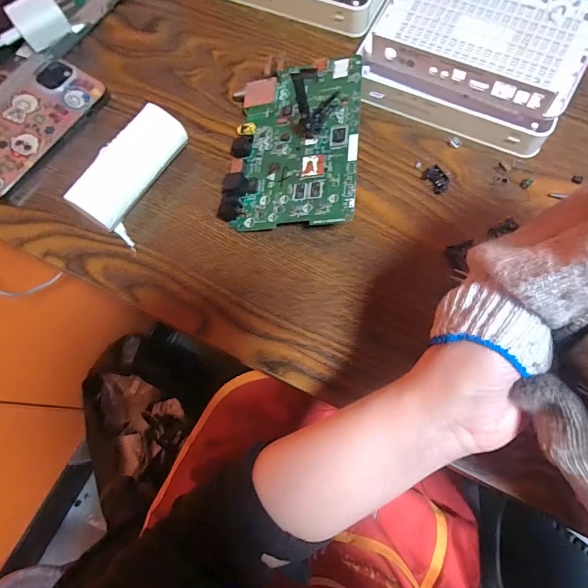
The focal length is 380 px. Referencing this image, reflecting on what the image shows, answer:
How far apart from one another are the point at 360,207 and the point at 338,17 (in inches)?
7.74

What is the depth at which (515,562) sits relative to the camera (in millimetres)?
453

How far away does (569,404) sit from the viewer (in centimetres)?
14.0

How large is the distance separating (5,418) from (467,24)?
36.45 inches

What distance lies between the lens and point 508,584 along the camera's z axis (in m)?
0.451

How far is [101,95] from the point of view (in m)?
0.368

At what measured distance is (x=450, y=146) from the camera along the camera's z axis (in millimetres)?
332

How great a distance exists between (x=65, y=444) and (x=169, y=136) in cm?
86.0

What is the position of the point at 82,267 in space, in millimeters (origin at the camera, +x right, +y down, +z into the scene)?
(-169, -20, 319)

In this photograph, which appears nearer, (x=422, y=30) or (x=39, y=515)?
(x=422, y=30)

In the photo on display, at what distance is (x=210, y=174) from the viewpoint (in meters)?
0.343

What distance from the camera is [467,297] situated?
0.168 m

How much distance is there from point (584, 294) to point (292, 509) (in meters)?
0.178

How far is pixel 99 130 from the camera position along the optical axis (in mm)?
353

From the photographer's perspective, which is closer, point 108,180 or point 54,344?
point 108,180

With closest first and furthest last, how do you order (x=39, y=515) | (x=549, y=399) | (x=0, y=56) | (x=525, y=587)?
1. (x=549, y=399)
2. (x=0, y=56)
3. (x=525, y=587)
4. (x=39, y=515)

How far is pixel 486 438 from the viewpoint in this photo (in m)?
0.167

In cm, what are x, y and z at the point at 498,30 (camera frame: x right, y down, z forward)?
(17.9, -22.8, 33.1)

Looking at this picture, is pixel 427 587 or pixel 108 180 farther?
pixel 427 587

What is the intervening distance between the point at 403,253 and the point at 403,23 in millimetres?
214

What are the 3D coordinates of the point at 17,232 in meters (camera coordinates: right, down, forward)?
(-0.225, -0.049, 0.330)

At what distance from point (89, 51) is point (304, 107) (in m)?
0.247

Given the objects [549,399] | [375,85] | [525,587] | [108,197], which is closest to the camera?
[549,399]
